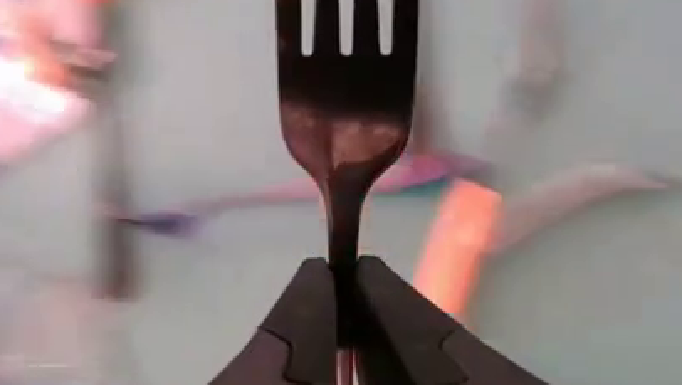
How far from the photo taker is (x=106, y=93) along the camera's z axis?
1.108 ft

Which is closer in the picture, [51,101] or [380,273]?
[380,273]

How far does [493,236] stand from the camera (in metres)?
0.209

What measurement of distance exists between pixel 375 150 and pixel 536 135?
130 mm

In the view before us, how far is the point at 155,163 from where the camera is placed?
0.301 meters

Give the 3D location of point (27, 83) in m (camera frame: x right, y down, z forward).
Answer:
(-0.234, -0.082, 0.387)

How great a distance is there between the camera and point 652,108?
0.198 meters

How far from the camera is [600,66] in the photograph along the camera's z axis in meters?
0.209

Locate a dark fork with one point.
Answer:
[336, 59]

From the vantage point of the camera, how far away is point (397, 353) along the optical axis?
0.069 meters

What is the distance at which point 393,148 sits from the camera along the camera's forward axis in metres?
0.102

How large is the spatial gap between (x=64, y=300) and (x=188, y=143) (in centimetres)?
11.9

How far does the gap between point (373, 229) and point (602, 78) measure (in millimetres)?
102

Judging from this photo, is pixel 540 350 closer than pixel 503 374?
No

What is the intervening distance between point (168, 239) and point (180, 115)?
0.237ft

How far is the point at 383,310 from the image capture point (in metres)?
0.080

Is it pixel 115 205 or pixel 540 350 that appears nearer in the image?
pixel 540 350

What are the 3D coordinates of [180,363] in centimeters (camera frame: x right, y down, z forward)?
(-7.7, 8.2, 25.4)
